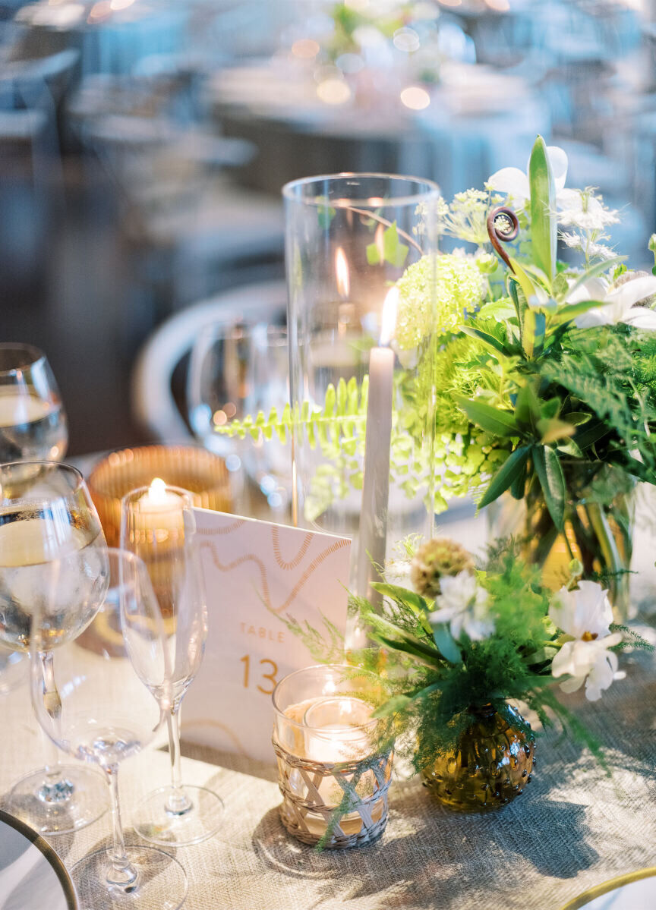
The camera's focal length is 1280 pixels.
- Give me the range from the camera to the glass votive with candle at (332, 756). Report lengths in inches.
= 30
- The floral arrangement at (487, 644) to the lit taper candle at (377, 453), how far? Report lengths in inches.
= 6
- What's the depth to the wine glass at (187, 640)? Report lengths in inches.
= 30
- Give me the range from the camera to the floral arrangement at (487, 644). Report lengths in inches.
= 29
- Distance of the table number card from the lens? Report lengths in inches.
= 34
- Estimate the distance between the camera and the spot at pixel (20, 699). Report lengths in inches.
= 36
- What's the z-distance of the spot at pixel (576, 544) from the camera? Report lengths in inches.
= 35
